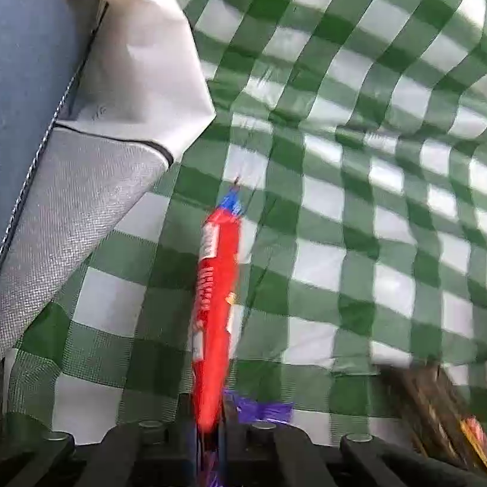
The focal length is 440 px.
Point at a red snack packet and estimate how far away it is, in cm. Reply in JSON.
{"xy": [217, 267], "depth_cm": 17.5}
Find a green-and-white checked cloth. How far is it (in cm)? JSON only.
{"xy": [455, 95], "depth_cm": 32.0}
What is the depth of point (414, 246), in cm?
31.0
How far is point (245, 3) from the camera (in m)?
0.283
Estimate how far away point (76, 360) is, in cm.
20.6
